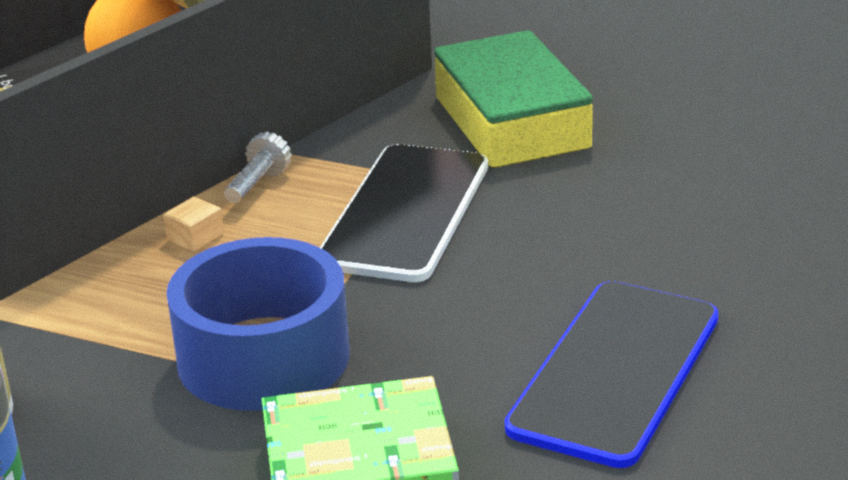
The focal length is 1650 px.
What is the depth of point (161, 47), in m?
0.99
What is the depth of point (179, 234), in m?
1.00
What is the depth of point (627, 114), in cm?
112.4
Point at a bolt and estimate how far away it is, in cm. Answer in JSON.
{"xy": [261, 163], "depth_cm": 104.8}
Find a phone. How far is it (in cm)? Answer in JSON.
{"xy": [405, 212], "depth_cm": 101.0}
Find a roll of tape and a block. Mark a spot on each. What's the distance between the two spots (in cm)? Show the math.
Roll of tape: pixel (251, 294), depth ≈ 92.5 cm
Block: pixel (193, 224), depth ≈ 98.8 cm
Offset across the image ≈ 5.7 cm
Depth offset = 98.8 - 92.5 = 6.3 cm
Distance = √(offset across the image² + depth offset²) = √(5.7² + 6.3²) = 8.5 cm
